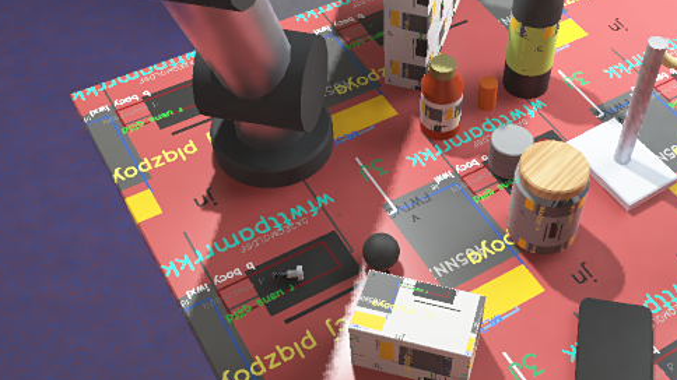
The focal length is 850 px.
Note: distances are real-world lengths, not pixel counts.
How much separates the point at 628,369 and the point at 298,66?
453 mm

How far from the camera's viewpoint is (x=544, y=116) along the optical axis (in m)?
1.042

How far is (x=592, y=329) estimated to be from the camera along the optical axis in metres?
0.837

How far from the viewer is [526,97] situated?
1.060 metres

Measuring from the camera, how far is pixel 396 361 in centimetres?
80.6

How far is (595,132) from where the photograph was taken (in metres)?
1.001

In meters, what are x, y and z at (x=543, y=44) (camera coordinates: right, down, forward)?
(0.244, -0.175, 0.993)

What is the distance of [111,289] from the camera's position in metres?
1.981

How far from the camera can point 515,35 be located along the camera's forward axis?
1001 millimetres

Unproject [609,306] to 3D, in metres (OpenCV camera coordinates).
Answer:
(0.281, 0.122, 0.853)

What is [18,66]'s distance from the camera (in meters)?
2.474

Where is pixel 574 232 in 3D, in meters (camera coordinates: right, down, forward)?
(0.254, 0.046, 0.892)

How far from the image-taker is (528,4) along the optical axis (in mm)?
958
